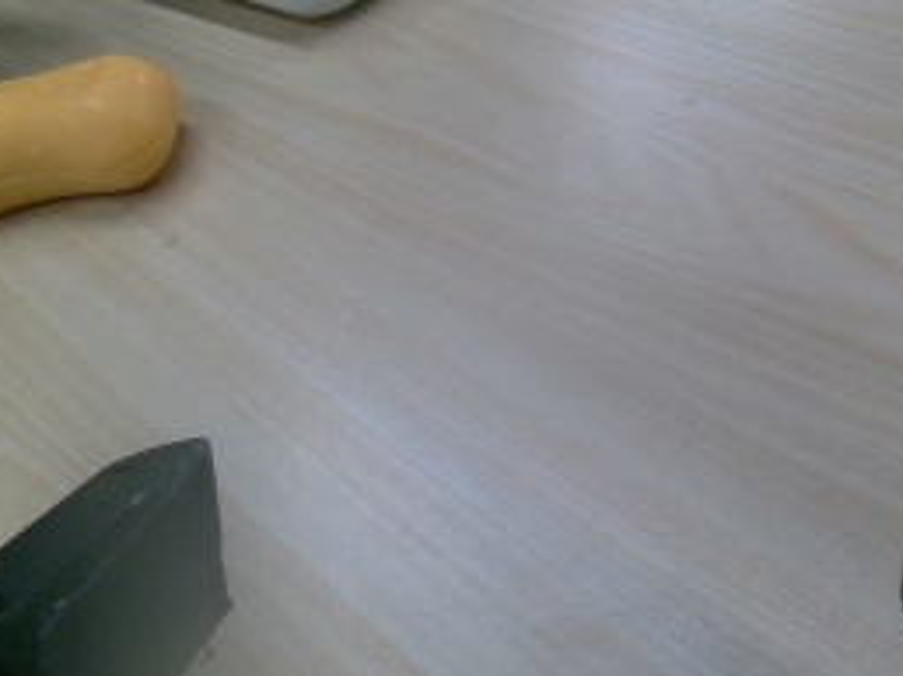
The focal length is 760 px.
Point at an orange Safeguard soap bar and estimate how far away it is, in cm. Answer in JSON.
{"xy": [64, 131], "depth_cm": 22.6}
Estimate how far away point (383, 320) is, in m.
0.192
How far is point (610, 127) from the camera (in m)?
0.220
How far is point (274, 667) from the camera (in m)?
0.147
